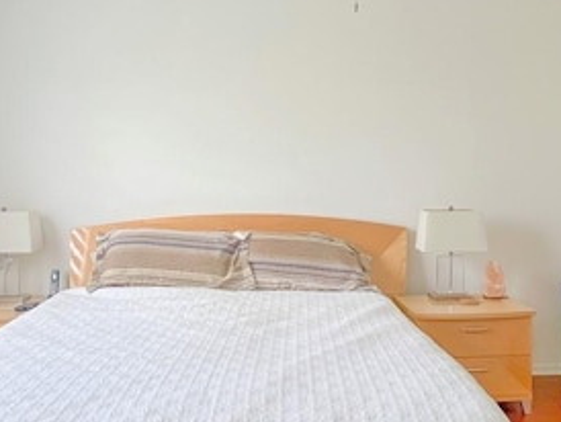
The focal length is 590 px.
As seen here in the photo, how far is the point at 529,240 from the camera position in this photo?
3.43 m

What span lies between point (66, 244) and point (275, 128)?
4.38ft

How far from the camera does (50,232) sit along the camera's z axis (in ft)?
11.0

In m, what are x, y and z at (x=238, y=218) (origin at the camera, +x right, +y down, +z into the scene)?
(-0.22, 0.03, 3.30)

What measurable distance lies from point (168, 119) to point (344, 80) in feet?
3.36

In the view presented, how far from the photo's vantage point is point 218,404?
1.41m

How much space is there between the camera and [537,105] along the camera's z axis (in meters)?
3.40

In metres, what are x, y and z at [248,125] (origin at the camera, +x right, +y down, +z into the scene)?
(-0.17, -0.49, 3.36)

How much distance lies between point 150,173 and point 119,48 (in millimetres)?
721

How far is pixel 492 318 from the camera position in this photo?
9.63ft

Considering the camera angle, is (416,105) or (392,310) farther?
(416,105)

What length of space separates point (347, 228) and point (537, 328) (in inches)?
51.6

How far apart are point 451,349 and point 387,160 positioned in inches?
43.2

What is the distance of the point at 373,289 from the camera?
2919 mm

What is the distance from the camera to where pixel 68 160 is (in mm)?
3358

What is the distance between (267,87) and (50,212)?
1401 mm

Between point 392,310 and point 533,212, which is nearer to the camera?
point 392,310

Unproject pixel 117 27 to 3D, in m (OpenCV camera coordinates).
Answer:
(-0.90, -1.03, 3.33)

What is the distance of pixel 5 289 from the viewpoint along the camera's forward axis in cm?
338

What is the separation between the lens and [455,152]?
3395mm
